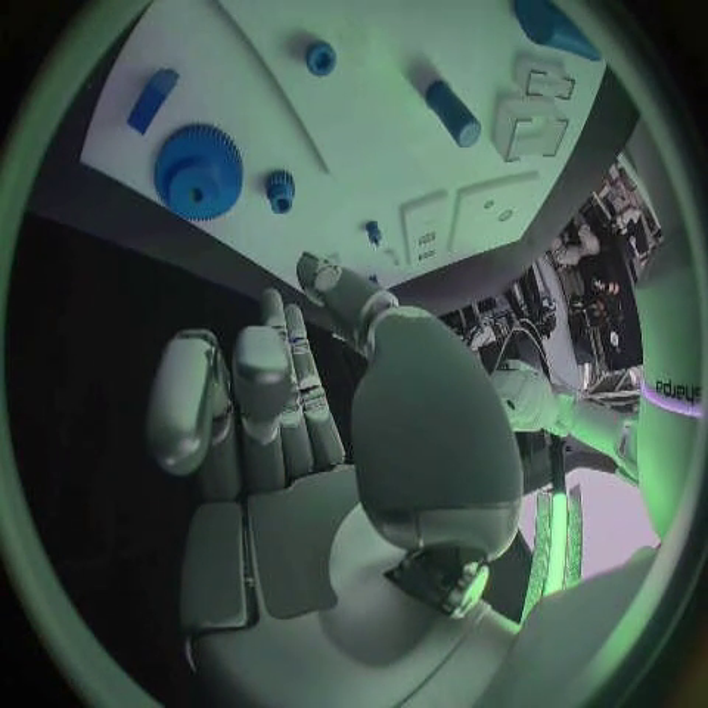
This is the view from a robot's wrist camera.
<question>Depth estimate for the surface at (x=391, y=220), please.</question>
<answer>19.6 cm.</answer>
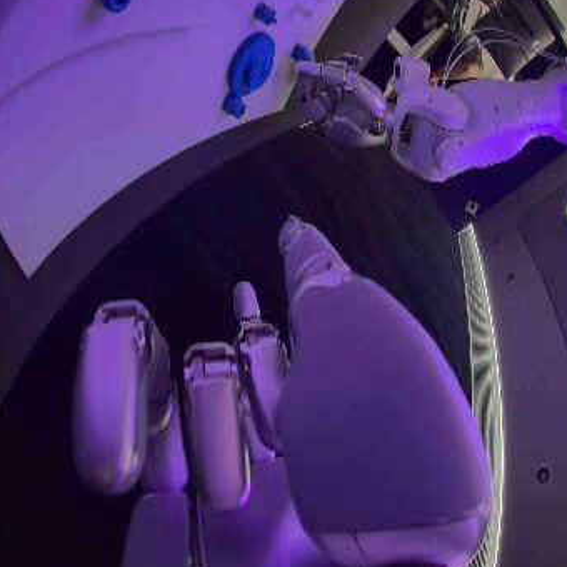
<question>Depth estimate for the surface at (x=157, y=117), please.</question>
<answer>16.3 cm.</answer>
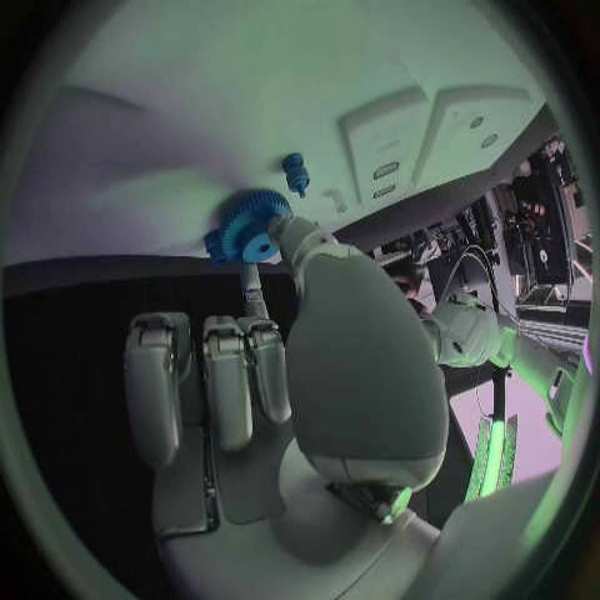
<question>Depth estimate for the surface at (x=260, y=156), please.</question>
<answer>8.0 cm.</answer>
